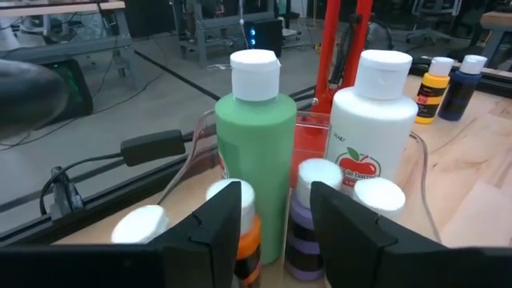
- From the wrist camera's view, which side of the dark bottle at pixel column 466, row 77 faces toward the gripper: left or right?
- left
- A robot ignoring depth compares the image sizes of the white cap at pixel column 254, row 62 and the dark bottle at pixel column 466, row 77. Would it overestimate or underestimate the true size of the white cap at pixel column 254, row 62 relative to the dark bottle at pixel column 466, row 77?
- overestimate
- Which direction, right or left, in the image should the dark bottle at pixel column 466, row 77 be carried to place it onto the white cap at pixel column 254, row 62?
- left
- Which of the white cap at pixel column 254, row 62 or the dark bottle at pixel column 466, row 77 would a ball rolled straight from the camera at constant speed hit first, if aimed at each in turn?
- the white cap
